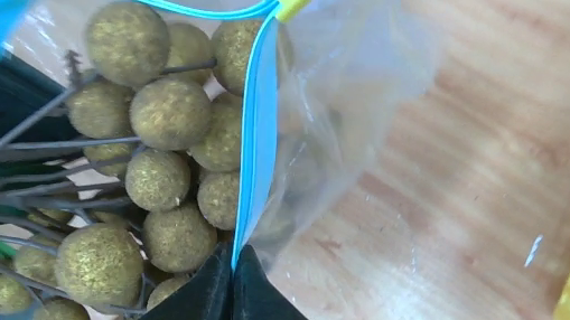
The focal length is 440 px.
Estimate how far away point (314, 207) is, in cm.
37.5
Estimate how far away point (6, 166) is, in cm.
15.8
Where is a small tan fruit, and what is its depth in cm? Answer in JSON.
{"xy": [159, 173], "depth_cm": 14.8}
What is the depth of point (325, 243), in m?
0.375
